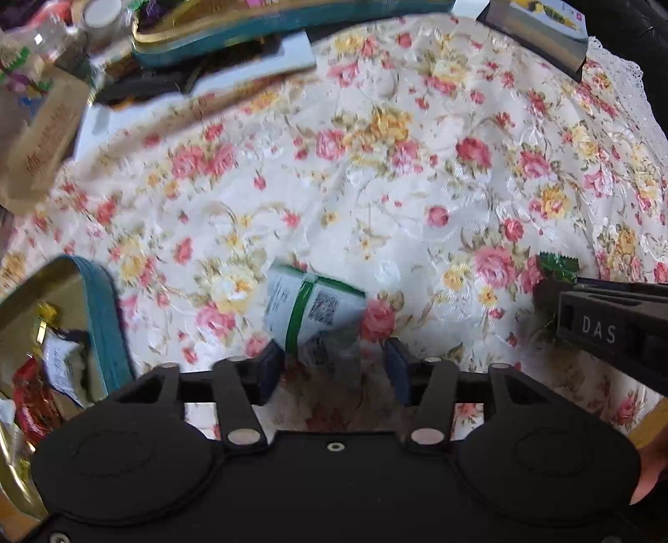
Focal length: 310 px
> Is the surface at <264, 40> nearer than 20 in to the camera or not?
Yes.
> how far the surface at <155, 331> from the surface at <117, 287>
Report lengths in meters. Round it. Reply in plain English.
Straight-line distance, the surface at <155, 331> to the surface at <117, 287>: 0.05 m.
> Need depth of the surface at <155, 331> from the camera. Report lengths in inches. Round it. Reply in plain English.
Looking through the camera, the surface at <155, 331> is about 7 in away.
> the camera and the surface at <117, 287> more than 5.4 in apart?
Yes.
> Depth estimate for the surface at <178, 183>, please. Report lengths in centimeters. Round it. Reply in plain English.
From the lens, the surface at <178, 183> is about 19 cm away.
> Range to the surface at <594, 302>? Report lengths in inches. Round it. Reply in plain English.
The range from the camera to the surface at <594, 302> is 3 in.
